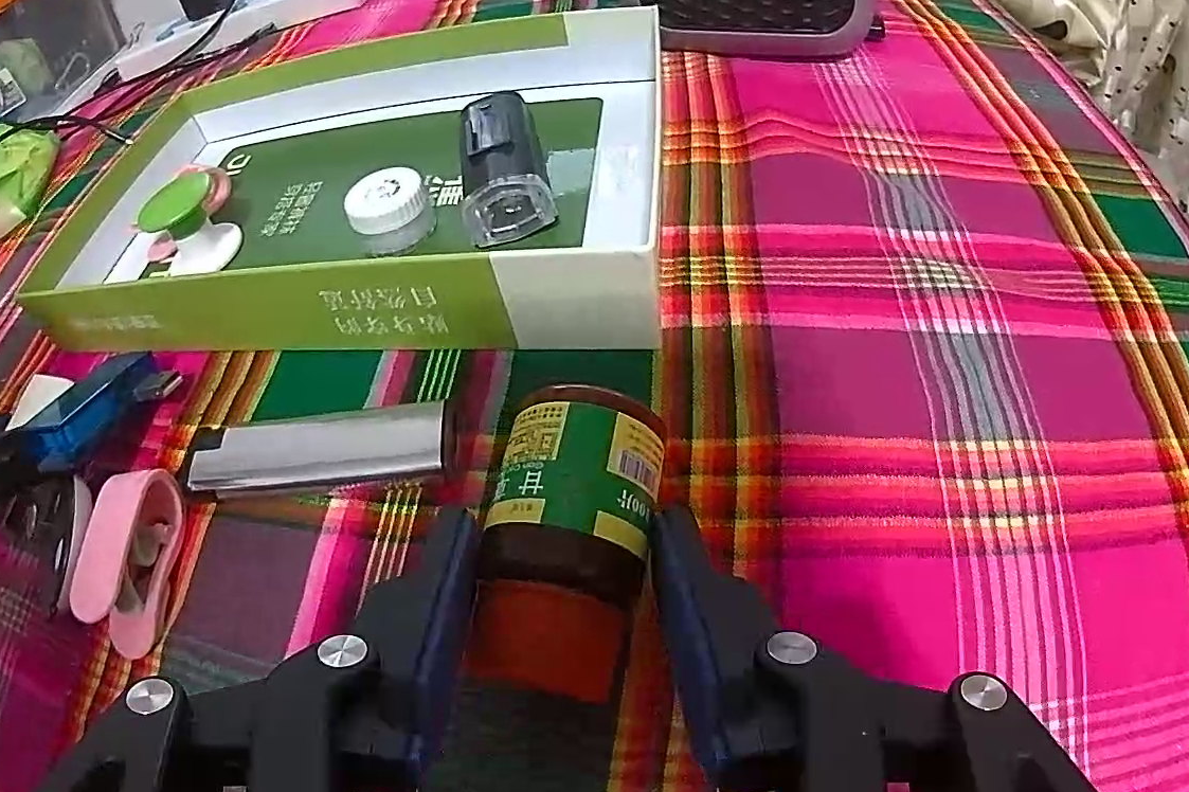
> Which fits the blank to make this true, farther from or closer to: 'the brown pill bottle at pixel (564, 542) is ___ the camera than the green-rimmed box lid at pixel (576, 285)'?
Closer to.
> If they were matching objects, which would take up more pixels in this wrist-camera shot, the brown pill bottle at pixel (564, 542) or the green-rimmed box lid?
The brown pill bottle.
